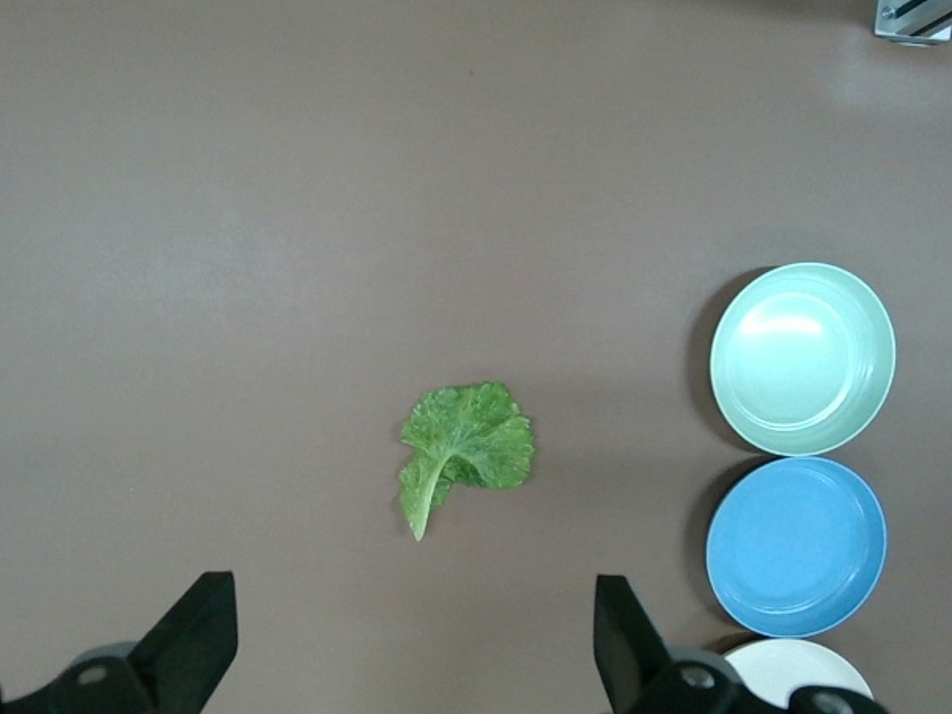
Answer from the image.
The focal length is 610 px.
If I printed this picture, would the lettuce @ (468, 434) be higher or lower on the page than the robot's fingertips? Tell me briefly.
In the picture, the lettuce @ (468, 434) appears higher than the robot's fingertips.

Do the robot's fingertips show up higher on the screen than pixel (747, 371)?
No.

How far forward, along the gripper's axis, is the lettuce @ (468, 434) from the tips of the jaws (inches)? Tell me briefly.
To be level with the lettuce @ (468, 434), the gripper must still advance 17.4 inches.

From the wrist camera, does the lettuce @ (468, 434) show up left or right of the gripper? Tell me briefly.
Relative to my fingers, the lettuce @ (468, 434) is on my right.

